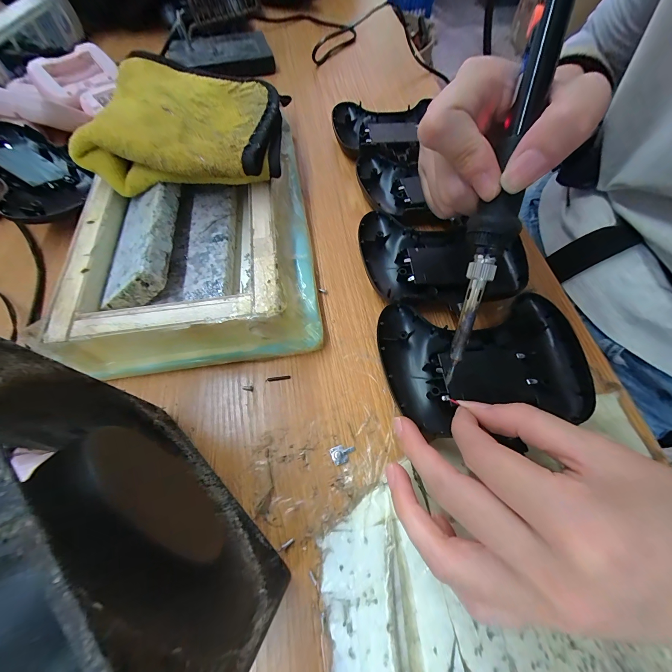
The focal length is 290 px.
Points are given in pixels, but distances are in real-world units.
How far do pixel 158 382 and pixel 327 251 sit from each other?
160mm

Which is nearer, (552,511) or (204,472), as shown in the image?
(552,511)

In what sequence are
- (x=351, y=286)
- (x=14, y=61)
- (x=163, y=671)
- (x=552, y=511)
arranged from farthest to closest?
(x=14, y=61) > (x=351, y=286) > (x=552, y=511) > (x=163, y=671)

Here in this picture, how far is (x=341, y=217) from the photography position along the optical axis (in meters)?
0.265

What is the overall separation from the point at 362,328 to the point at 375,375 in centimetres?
3.6

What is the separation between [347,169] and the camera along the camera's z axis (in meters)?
0.301

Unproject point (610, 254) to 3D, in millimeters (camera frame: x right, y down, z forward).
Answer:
(234, -70, 250)

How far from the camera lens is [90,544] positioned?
0.078m

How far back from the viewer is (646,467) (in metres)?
0.111

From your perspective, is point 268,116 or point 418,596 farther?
point 268,116

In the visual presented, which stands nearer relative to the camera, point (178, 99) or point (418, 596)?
point (418, 596)

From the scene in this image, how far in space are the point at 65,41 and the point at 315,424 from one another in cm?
64.8

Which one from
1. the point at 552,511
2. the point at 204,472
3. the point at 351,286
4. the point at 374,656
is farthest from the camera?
the point at 351,286

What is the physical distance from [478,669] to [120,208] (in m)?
0.345

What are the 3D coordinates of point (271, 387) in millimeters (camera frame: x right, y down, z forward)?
(-42, 34, 193)

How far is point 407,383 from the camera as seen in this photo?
0.190 m

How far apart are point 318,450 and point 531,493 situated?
0.109 metres

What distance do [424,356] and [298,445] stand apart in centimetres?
9.9

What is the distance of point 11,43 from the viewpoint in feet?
1.127

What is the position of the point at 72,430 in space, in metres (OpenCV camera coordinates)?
(-0.121, 0.044, 0.135)

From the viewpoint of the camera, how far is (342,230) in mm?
259

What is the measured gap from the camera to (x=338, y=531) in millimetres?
155

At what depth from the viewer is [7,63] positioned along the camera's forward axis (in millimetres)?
338
